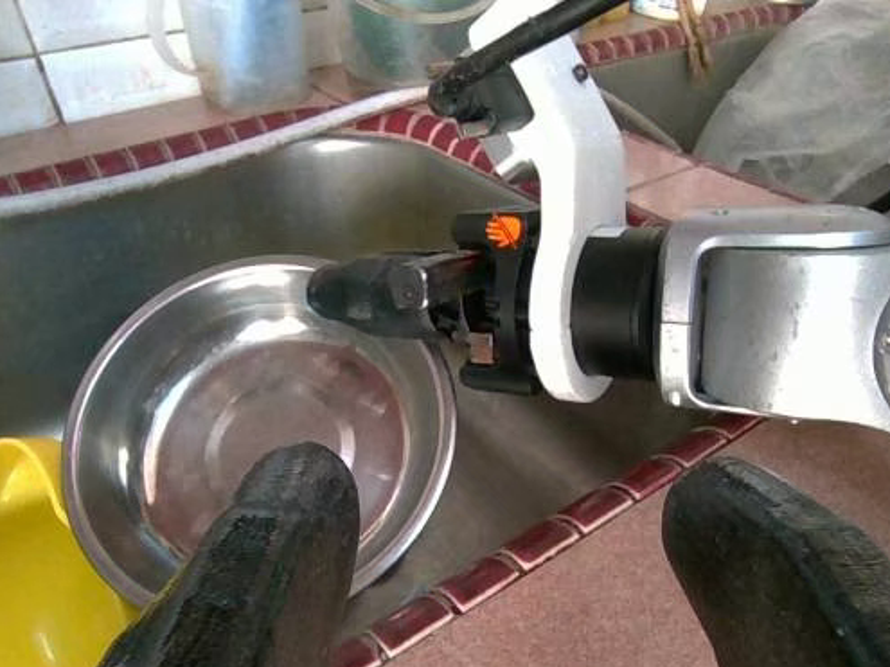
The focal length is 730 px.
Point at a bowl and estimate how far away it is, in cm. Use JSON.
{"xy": [223, 373], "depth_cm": 30.4}
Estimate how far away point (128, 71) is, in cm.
42.6
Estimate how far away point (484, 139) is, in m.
0.218
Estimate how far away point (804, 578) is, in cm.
7.1
